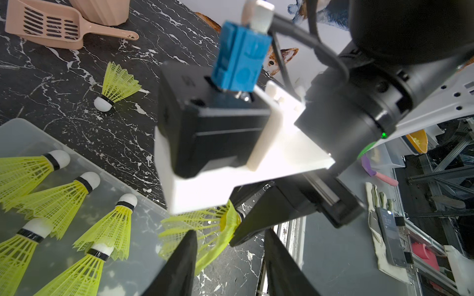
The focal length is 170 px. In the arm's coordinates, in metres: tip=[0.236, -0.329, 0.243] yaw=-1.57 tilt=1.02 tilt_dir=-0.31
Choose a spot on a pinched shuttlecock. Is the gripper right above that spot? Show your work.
Pinched shuttlecock: at (120, 85)
Spot straight below the gripper: (170, 237)
Gap right in the picture ≈ -0.129 m
Gap up in the picture ≈ 0.223 m
Picture right, in the arm's axes = (cos(yaw), sin(yaw)) = (cos(-1.57), sin(-1.57)) = (0.001, -1.000)
Picture up, in the arm's axes = (-sin(yaw), cos(yaw)) = (1.000, 0.001)
Move = gap right × picture right + gap up × picture up = -0.129 × (0.001, -1.000) + 0.223 × (1.000, 0.001) = (0.223, 0.129) m
Goal = tip + move = (0.236, -0.329) + (0.223, 0.129) = (0.459, -0.200) m
Length of the move = √(0.223² + 0.129²) = 0.258 m
Lined up (within 0.02 m)? 0.258 ≥ 0.02, so no
